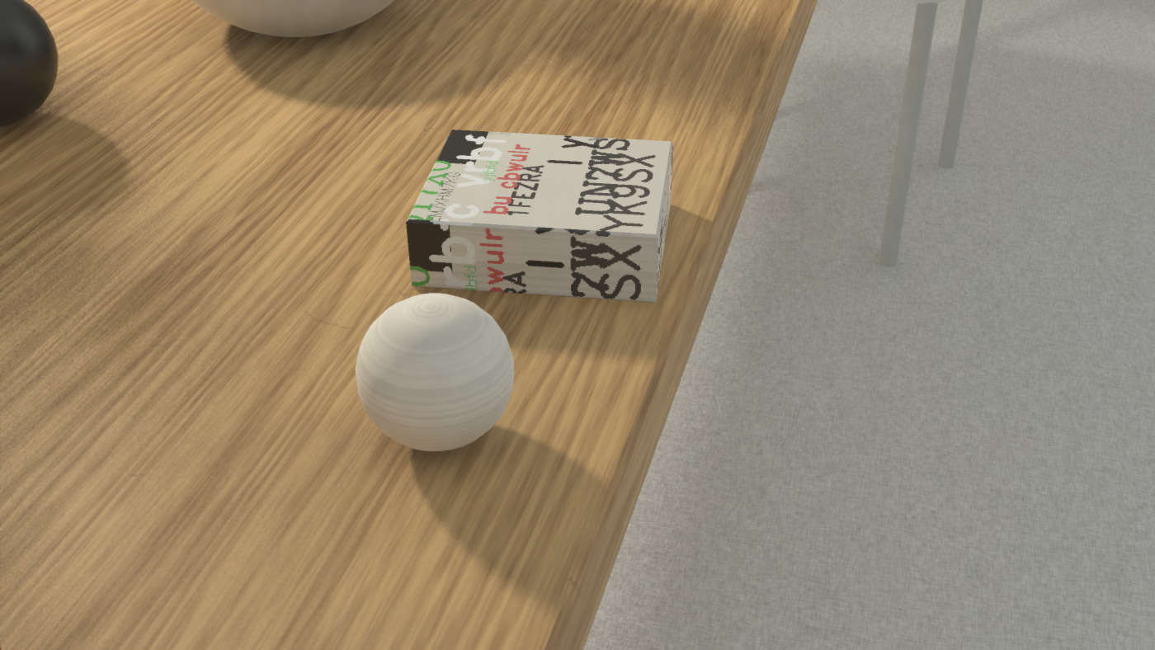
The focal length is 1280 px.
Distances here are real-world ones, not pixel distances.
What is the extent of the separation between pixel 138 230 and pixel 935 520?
127.2 cm

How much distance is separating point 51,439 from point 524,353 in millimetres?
137

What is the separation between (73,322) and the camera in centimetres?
40.8

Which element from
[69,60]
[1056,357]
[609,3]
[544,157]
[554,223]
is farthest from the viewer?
[1056,357]

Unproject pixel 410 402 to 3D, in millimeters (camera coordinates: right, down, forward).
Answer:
(-43, 20, 329)

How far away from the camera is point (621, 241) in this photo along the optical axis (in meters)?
0.404

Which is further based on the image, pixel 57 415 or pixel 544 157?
pixel 544 157

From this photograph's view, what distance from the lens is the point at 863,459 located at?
1.645m

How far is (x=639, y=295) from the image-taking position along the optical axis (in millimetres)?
414

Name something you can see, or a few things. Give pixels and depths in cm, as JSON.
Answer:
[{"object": "box", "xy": [544, 216], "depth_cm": 41.1}]

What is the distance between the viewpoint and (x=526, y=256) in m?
0.412

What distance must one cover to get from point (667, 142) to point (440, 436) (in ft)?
0.549

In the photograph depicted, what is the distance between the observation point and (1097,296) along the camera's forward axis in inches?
77.25

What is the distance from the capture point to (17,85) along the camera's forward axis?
50.2 centimetres

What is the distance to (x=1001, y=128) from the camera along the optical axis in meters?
2.455

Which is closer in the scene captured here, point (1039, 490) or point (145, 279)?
point (145, 279)

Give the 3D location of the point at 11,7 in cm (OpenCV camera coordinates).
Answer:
(-22.1, -12.5, 50.2)

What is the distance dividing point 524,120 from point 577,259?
138mm
